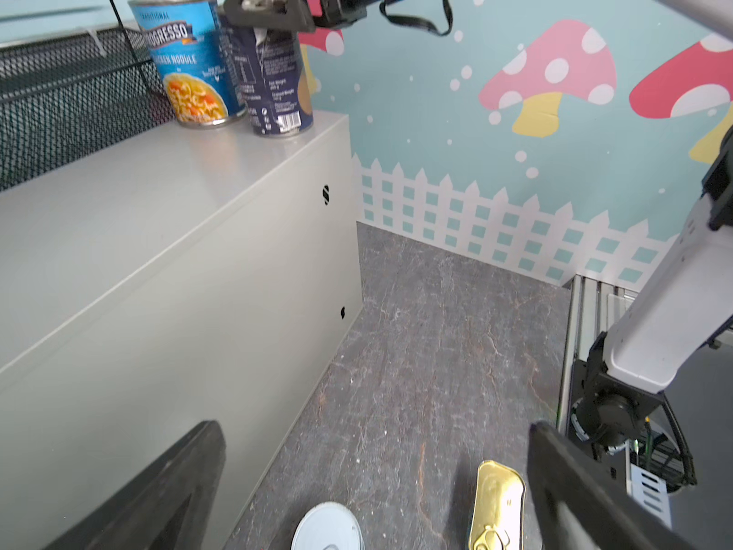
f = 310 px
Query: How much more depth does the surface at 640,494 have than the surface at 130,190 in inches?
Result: 4.9 inches.
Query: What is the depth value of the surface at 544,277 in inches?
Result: 27.6 inches.
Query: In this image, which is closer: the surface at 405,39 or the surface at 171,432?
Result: The surface at 171,432.
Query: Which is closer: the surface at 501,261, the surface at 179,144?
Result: The surface at 179,144.
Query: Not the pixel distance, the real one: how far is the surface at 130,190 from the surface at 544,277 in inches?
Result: 29.7 inches.
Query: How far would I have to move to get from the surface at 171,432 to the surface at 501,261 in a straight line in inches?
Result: 27.3 inches.
